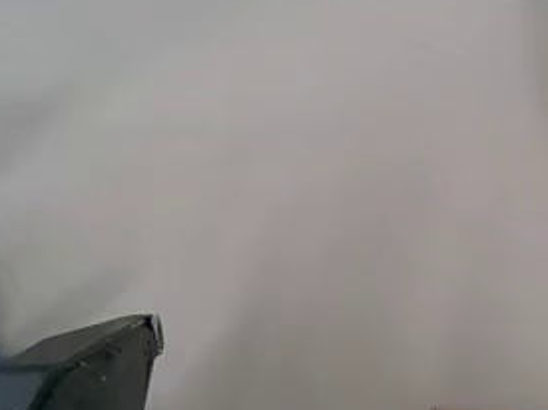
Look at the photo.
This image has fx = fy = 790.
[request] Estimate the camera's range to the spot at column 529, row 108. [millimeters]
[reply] 432 mm.
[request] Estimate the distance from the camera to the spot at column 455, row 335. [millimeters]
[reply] 292 mm.
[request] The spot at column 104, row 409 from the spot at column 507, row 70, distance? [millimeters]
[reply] 427 mm.
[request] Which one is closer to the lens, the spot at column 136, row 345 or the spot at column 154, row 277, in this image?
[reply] The spot at column 136, row 345.
